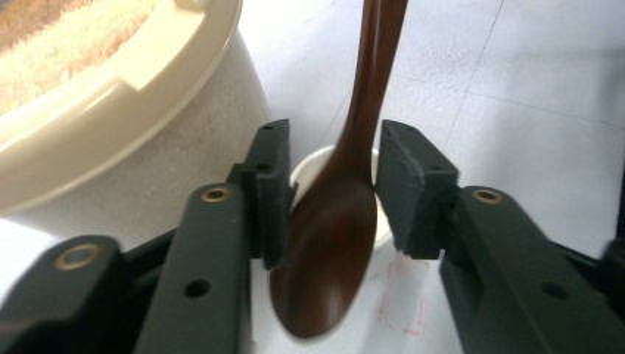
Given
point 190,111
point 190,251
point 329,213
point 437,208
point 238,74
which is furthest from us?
point 238,74

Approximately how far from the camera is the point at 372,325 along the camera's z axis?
0.194 metres

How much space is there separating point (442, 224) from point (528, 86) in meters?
0.232

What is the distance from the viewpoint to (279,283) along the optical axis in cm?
11.4

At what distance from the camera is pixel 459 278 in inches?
3.01

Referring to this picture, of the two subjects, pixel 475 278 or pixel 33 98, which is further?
pixel 33 98

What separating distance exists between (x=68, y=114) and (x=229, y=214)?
2.97 inches

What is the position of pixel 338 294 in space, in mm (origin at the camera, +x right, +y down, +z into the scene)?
(10, 45, 121)

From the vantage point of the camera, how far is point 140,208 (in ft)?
0.527

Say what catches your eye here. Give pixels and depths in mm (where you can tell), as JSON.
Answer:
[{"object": "cup", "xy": [383, 223]}, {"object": "spoon", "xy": [332, 236], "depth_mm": 114}]

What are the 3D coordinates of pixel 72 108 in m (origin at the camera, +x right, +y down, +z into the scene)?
(-0.079, -0.022, 0.105)

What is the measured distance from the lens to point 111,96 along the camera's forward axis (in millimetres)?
108

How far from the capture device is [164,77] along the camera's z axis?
11.7cm

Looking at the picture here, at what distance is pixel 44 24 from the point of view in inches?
7.28

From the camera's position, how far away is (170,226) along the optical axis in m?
0.183

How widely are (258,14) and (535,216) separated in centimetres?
33.5

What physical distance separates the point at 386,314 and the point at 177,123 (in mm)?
160

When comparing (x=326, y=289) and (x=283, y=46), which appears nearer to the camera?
(x=326, y=289)
